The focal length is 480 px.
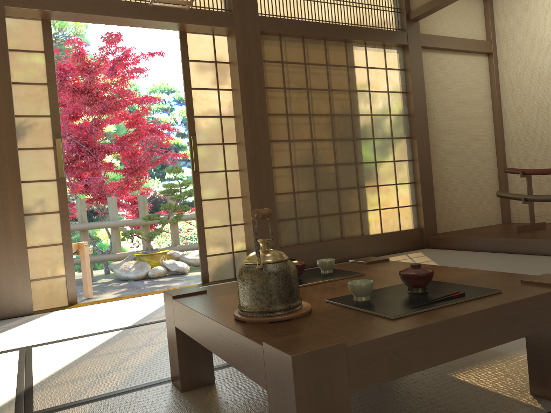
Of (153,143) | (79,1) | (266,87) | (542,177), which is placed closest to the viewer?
(79,1)

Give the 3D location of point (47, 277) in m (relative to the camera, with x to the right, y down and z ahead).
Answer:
(-1.75, 0.55, 3.66)

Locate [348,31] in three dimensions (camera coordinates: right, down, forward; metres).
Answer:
(0.74, -1.77, 4.82)

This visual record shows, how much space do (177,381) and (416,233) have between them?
13.0ft

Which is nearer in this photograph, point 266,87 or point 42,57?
point 42,57

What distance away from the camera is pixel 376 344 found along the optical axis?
1024mm

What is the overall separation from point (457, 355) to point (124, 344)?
1778 millimetres

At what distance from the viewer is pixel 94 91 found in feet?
20.2

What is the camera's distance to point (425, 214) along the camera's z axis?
17.1 ft

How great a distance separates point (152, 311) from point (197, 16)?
98.4 inches

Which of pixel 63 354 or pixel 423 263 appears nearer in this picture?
pixel 63 354

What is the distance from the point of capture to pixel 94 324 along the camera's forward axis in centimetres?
292

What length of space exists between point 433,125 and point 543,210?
1.61 metres

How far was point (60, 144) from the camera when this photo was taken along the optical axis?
3.69 m

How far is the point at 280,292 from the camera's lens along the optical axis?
4.12 ft

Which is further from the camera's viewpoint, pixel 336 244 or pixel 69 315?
pixel 336 244

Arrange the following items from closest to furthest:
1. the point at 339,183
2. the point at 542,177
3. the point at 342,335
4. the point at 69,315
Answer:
1. the point at 342,335
2. the point at 69,315
3. the point at 339,183
4. the point at 542,177

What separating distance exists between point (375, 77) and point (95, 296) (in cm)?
363

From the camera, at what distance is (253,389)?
66.2 inches

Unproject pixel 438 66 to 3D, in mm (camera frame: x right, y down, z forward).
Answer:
(1876, -1610, 5480)

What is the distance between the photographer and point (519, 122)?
565 cm

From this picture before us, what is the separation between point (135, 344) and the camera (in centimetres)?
239

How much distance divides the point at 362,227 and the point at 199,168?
70.7 inches
